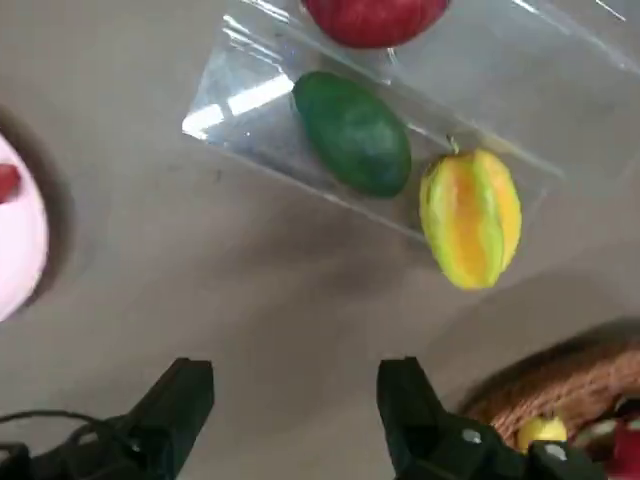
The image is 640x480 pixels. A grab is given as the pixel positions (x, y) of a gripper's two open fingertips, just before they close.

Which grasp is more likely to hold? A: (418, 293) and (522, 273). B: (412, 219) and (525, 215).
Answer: B

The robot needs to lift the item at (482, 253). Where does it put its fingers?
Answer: [[412, 225], [525, 214]]

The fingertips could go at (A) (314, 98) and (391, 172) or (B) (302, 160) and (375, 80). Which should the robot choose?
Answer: B

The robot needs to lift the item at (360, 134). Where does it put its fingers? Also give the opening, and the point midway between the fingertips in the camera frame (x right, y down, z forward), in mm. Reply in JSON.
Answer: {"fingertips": [[312, 177], [388, 89]], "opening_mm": 78, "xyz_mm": [18, -75, 263]}

